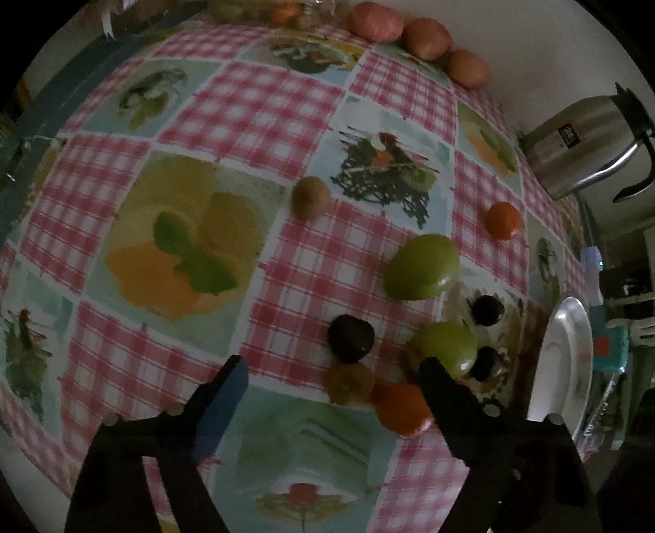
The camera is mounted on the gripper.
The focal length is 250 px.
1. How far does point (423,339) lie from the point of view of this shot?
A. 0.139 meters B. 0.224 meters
A
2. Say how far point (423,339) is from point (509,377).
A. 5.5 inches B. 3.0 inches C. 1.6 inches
A
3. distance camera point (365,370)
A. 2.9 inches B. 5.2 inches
B
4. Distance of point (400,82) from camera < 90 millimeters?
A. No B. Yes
A
